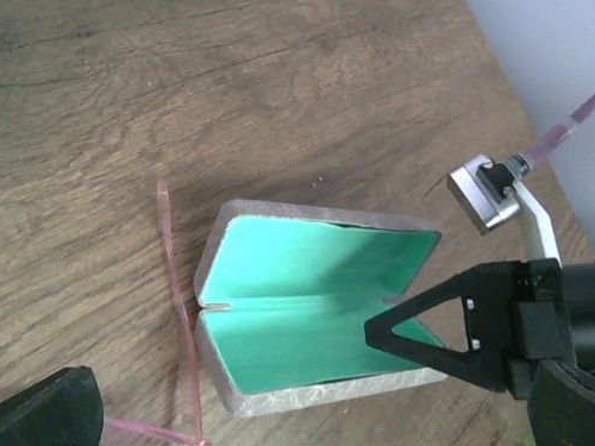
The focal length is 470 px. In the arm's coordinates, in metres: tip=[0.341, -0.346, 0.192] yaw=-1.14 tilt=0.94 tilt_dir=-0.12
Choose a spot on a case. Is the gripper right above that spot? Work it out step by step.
Case: at (308, 291)
Spot straight below the gripper: (111, 384)
Gap right in the picture ≈ 0.114 m
Gap up in the picture ≈ 0.057 m
Picture right, in the arm's axes = (cos(yaw), sin(yaw)) = (cos(-1.14), sin(-1.14)) = (0.418, -0.909)
Picture up, in the arm's axes = (-sin(yaw), cos(yaw)) = (0.909, 0.418)
Move = gap right · picture right + gap up · picture up = 0.114 · (0.418, -0.909) + 0.057 · (0.909, 0.418) = (0.099, -0.080) m
New position = tip + move = (0.341, -0.346) + (0.099, -0.080) = (0.440, -0.426) m
Distance to move = √(0.099² + (-0.080)²) = 0.127 m
Lined up (within 0.02 m)? 0.127 ≥ 0.02, so no
